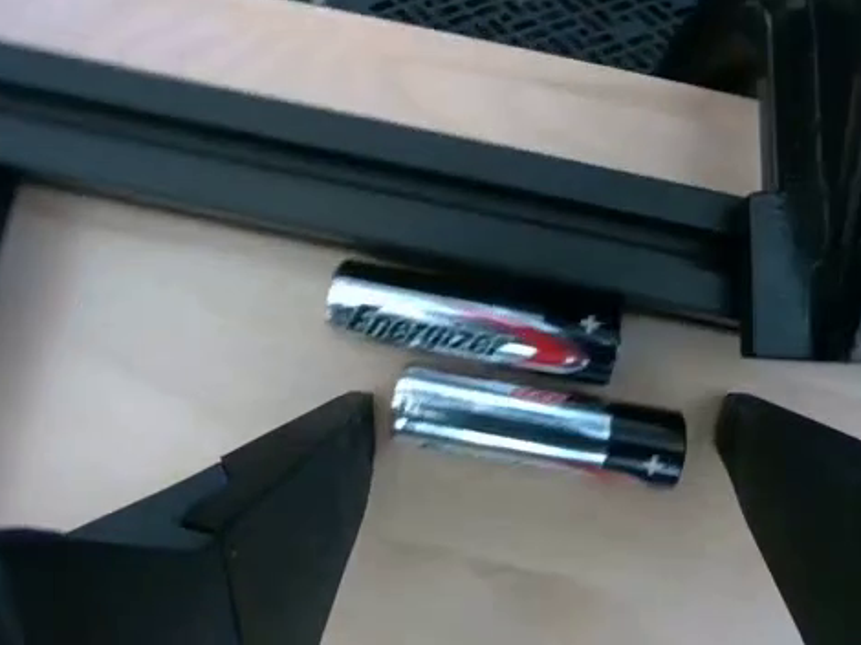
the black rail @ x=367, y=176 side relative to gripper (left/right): left
